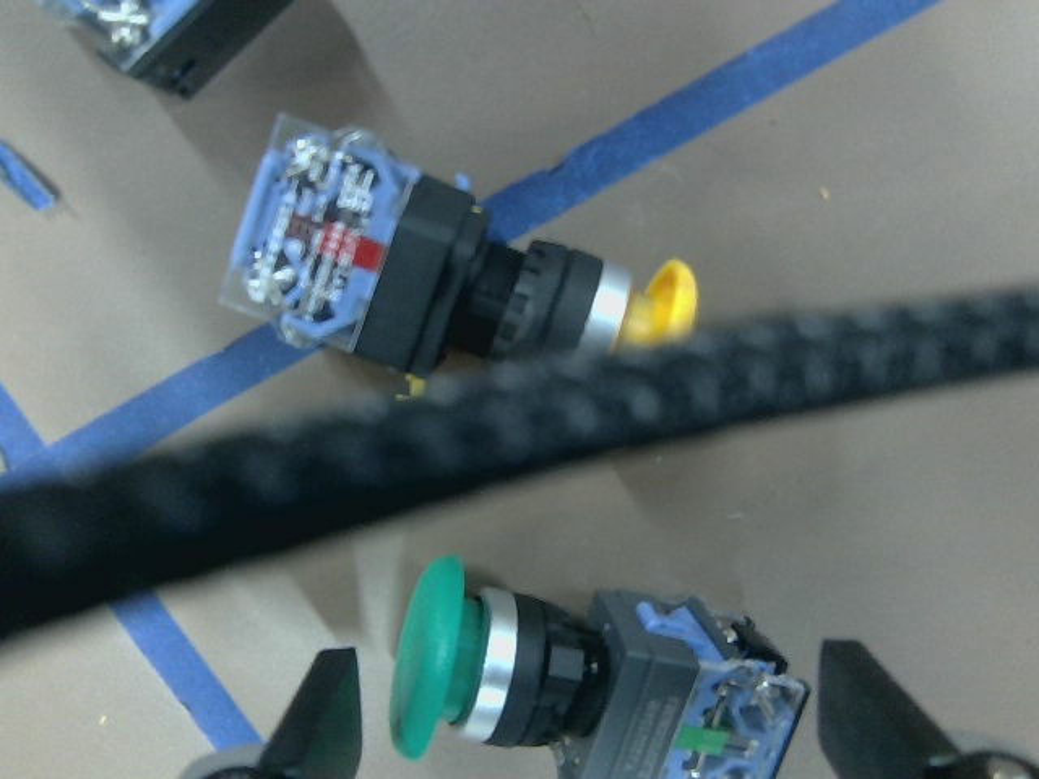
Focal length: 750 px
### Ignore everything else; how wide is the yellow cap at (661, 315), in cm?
approximately 1.1 centimeters

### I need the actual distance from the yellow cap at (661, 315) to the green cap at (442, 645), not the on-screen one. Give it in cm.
approximately 7.1 centimeters

